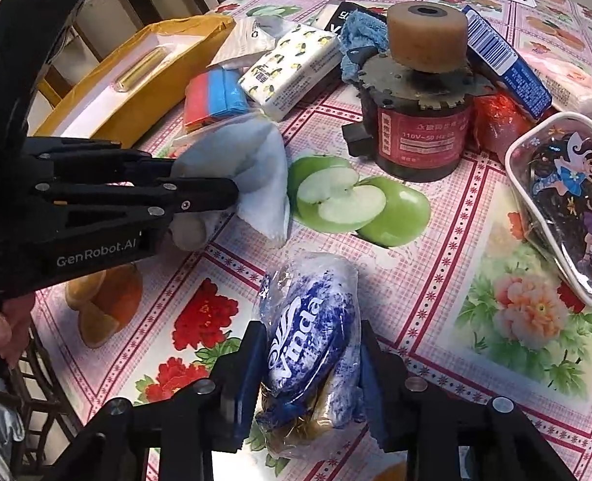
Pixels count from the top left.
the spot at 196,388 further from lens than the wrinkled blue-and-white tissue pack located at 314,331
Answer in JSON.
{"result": false}

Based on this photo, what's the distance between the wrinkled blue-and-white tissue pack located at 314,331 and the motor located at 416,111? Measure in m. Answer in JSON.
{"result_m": 0.097}

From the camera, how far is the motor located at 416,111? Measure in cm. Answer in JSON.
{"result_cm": 11.2}

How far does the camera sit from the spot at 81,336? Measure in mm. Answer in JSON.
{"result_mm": 158}

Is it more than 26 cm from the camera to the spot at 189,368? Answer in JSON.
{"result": false}

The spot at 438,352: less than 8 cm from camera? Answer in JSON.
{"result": false}

